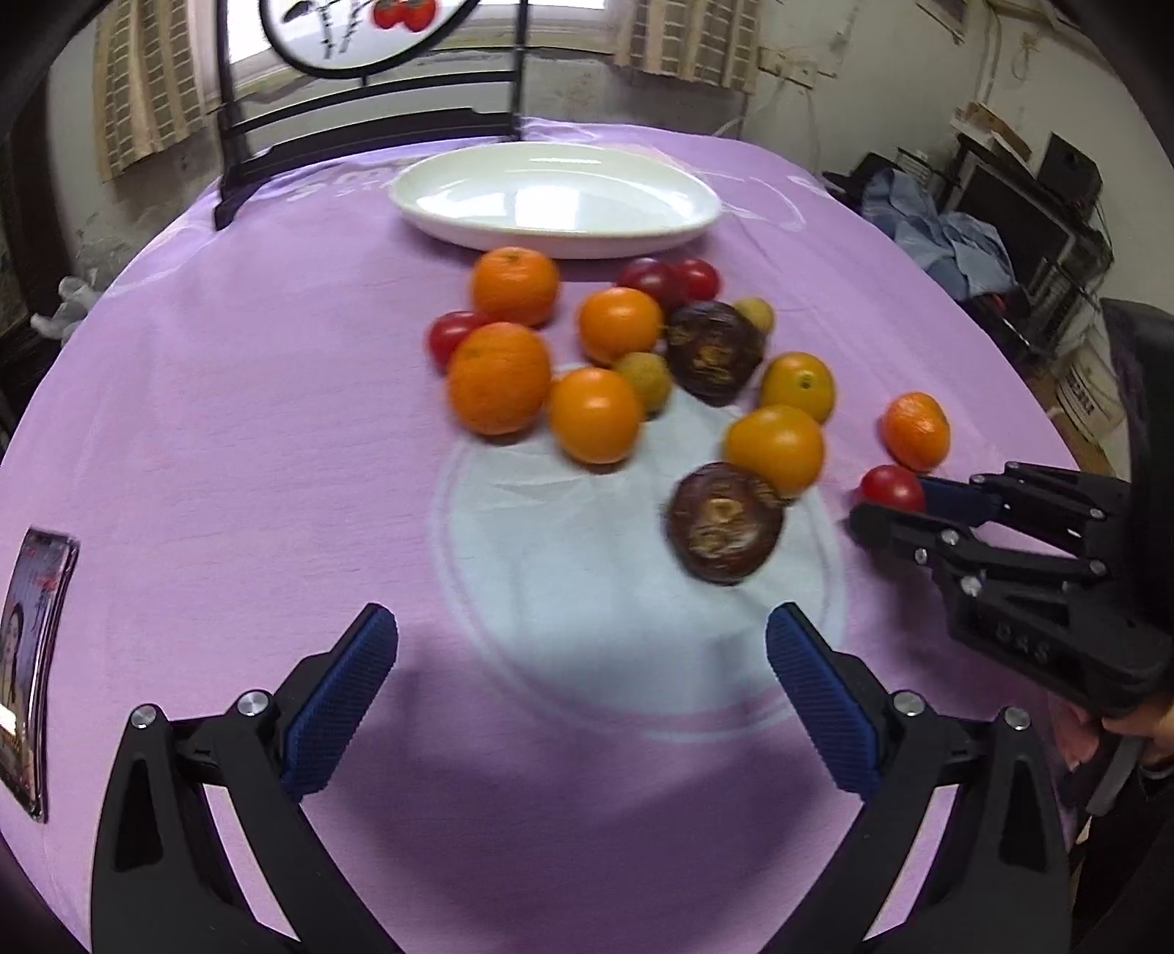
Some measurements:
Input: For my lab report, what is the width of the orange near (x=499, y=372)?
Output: 39 mm
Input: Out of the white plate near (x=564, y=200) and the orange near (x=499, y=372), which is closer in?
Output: the orange
